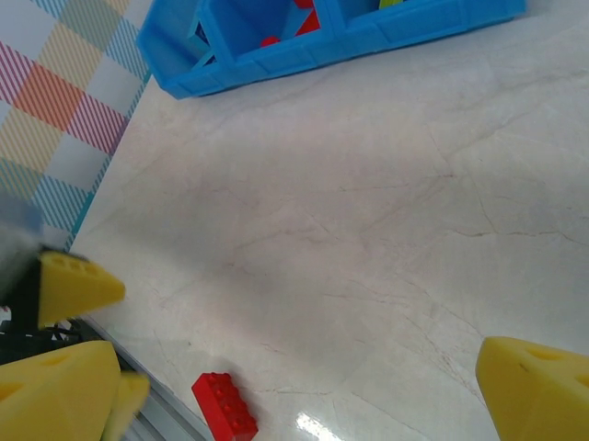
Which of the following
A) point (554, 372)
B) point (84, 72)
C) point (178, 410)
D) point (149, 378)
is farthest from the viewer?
point (84, 72)

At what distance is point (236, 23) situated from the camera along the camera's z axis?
0.432 metres

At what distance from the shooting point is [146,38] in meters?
0.502

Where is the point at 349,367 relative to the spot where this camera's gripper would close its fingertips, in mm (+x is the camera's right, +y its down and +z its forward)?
(45, 79, 189)

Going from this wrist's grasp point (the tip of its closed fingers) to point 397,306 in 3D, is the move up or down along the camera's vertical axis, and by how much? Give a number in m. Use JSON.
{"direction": "down", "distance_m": 0.030}

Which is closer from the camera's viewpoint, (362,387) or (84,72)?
(362,387)

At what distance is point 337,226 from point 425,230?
8.1 cm

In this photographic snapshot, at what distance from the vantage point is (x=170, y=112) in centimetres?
61.1

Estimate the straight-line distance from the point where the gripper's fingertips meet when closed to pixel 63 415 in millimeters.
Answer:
52

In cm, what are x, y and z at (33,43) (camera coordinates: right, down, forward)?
(-44.4, -30.9, 62.0)

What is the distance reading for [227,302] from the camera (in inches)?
15.03

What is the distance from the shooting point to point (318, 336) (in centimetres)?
30.7

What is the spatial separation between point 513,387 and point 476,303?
0.185 meters

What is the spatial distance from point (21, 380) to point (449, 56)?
37.0cm

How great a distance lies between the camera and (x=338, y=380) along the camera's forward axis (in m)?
0.284

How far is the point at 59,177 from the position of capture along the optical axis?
68.4 cm

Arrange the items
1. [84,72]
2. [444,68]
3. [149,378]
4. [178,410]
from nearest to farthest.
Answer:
1. [444,68]
2. [178,410]
3. [149,378]
4. [84,72]

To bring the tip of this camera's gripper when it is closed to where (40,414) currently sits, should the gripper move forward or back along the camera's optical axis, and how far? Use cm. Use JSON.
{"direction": "back", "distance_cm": 2.6}

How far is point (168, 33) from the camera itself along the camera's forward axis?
52.7 centimetres

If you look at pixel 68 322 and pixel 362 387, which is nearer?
pixel 362 387

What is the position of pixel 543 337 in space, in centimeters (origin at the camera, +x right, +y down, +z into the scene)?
(15.4, 7.1, 21.8)

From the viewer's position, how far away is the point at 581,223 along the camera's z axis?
22.6cm

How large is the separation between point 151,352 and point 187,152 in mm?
279

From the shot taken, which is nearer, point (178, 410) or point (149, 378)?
point (178, 410)

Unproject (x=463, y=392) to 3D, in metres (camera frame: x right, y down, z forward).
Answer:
(0.112, 0.111, 0.232)

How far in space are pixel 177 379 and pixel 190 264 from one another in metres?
0.131

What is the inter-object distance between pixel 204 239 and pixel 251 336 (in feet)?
0.477
